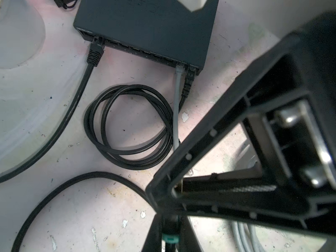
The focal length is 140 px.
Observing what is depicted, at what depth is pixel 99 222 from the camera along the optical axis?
0.17 meters

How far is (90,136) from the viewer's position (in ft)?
0.55

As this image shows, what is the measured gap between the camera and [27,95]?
180mm

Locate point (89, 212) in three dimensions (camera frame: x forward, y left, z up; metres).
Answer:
(0.167, 0.095, -0.098)

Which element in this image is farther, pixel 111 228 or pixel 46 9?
pixel 46 9

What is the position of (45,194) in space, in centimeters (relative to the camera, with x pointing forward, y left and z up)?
(16.5, 14.6, -7.6)

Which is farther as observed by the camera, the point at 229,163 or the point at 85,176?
the point at 229,163

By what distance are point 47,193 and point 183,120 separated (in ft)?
0.61

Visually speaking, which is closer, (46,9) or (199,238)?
(199,238)

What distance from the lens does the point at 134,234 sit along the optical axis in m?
0.17

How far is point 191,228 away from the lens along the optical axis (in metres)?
0.07

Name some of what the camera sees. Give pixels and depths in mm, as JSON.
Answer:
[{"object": "grey connector", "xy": [179, 70], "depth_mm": 187}, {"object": "black connector", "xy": [95, 55], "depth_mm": 179}, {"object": "plug", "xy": [171, 239], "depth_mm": 74}]

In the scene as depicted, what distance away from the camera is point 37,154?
0.17 m

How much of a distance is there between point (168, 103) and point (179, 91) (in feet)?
0.07

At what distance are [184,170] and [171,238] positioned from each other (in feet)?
0.14

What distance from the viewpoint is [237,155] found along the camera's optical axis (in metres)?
0.19

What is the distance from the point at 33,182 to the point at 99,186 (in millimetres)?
76

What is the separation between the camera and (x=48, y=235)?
6.26 inches
